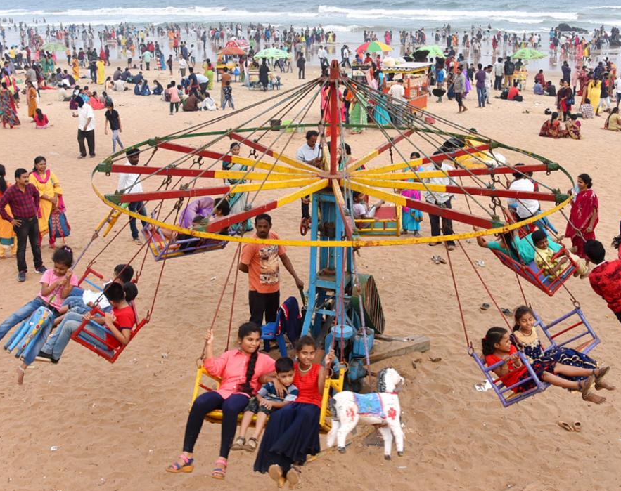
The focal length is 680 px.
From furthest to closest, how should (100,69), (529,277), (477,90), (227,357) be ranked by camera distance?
(100,69) → (477,90) → (529,277) → (227,357)

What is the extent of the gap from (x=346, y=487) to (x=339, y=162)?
3.65m

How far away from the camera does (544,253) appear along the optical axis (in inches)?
282

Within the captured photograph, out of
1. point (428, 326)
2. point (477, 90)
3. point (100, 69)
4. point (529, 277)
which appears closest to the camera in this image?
point (529, 277)

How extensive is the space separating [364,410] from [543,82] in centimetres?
2392

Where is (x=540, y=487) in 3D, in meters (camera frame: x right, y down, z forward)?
(1.81, 1.91, 5.51)

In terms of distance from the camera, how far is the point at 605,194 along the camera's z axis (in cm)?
1337

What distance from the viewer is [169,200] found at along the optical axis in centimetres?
1294

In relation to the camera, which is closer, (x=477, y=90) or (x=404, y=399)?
(x=404, y=399)

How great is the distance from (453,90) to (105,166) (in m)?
19.2

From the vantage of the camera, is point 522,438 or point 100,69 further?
point 100,69

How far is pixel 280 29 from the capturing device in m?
61.1

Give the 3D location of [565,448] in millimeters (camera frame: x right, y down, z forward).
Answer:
(2227, 1772, 6093)

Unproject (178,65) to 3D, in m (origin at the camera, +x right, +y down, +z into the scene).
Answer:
(-7.01, -9.60, 35.64)

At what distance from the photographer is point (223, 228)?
5.24 metres

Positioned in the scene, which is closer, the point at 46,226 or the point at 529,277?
the point at 529,277

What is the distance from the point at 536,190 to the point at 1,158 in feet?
42.4

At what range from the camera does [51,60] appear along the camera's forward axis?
30.6m

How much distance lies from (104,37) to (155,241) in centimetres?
4880

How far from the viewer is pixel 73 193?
13299 mm

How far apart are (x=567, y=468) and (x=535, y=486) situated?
493 millimetres

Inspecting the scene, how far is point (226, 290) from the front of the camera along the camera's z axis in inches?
359

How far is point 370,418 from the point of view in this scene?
4822 mm
